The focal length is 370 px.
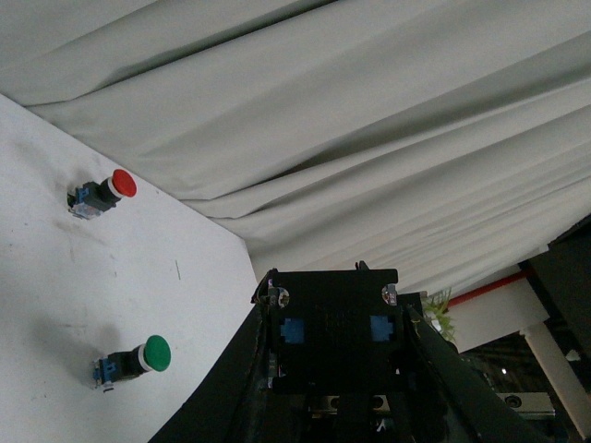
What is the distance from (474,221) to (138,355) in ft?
3.915

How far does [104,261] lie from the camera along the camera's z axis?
18.54 inches

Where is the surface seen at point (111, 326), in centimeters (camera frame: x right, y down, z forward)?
(-22.0, 11.8, 43.5)

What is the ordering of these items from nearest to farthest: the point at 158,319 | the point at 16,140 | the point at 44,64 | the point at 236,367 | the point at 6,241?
the point at 236,367 < the point at 6,241 < the point at 44,64 < the point at 16,140 < the point at 158,319

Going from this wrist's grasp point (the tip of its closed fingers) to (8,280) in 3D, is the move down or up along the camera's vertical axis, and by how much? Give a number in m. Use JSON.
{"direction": "down", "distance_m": 0.028}

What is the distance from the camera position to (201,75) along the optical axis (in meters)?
0.447

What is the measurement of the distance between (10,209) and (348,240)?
804 mm

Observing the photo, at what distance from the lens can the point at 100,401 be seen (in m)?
0.378

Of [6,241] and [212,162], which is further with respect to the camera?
[212,162]

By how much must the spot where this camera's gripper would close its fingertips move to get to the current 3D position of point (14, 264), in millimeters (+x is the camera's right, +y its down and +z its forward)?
(-282, 15, 251)

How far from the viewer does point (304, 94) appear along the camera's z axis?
0.535 metres

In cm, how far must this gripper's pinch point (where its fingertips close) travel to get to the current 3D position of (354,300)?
1.4

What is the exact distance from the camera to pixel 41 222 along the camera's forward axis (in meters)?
0.402

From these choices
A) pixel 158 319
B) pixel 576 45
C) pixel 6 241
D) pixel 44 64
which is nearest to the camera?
pixel 6 241

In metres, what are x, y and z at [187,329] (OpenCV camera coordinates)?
(-0.174, 0.166, 0.589)

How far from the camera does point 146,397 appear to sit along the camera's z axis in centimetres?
44.1

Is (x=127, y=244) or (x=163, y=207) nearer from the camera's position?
(x=127, y=244)

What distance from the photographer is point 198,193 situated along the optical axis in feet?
2.370

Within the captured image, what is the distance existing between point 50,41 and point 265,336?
41.2 centimetres

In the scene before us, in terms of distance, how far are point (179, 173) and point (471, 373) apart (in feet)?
2.072

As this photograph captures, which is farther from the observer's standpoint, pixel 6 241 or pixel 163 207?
pixel 163 207

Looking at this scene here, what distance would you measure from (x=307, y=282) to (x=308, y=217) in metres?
0.841

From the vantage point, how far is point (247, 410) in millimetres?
68

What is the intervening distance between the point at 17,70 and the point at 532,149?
3.402ft

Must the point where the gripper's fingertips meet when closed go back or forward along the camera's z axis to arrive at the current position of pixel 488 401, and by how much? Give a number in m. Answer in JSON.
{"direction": "back", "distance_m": 0.036}

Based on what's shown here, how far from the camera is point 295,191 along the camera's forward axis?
0.822 meters

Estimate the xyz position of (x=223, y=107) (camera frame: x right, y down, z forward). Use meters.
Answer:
(-0.102, -0.166, 0.512)
